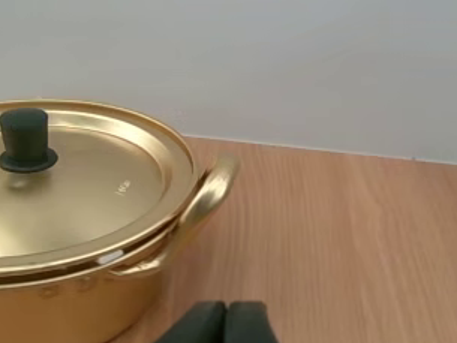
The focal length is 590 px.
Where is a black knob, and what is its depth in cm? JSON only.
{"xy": [24, 140], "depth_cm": 27.7}
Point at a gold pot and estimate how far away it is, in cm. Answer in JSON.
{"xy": [12, 226], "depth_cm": 24.5}
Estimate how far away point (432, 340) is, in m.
0.322
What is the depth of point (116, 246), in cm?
24.0
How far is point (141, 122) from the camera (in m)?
0.335
